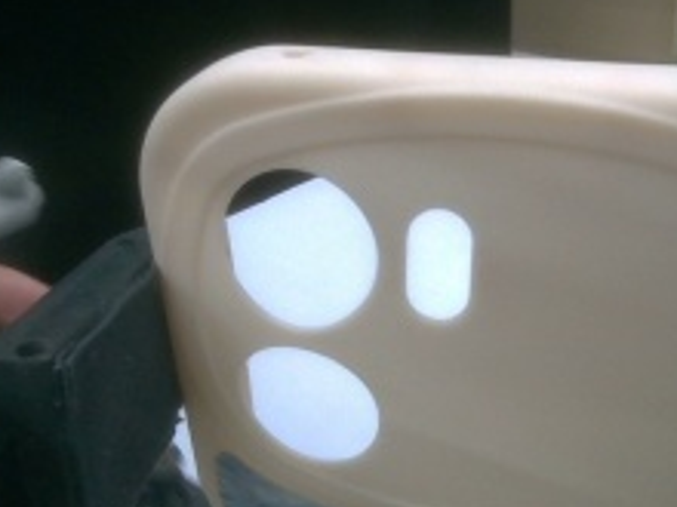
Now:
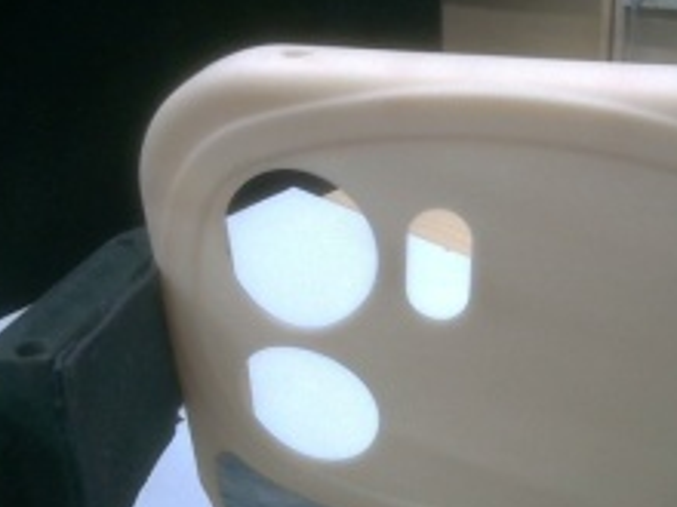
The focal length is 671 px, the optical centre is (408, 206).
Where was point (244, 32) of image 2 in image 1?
[312, 3]
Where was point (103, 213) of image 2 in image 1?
hidden
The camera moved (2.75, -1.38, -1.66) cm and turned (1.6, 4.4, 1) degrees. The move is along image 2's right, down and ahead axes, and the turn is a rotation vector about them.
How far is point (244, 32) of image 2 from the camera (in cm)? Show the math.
Match in image 1: (312, 3)
Lens distortion: small
With the camera's turn undone = (312, 3) rotated by (-1.6, -4.4, -1) degrees = (256, 23)
Parallax in x = 256 - 244 = 12 px
Pixels from centre = 256 - 408 = -152 px
Depth = (focal length × move right - pixels from centre × move ahead) / parallax = (671 × 2.75 - (-152) × (-1.66)) / 12 = (1845.25 - 252.32) / 12 = 1592.93 / 12 = 132.7 cm
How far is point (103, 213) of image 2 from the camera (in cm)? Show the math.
Match in image 1: hidden, so can't triangulate
Depth ≈ 107.5 cm
